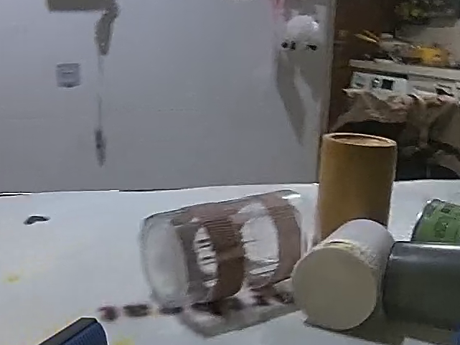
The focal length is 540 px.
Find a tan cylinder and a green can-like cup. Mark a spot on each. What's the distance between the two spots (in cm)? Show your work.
Tan cylinder: at (357, 165), depth ≈ 47.5 cm
Green can-like cup: at (449, 224), depth ≈ 45.3 cm
Difference across the image ≈ 9.4 cm
Depth difference = 47.5 - 45.3 = 2.2 cm
Straight-line distance = sqrt(difference across the image^2 + depth difference^2) = sqrt(9.4^2 + 2.2^2) = 9.7 cm
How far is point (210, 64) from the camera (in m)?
1.329
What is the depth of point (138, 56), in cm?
126.8
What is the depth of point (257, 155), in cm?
143.0
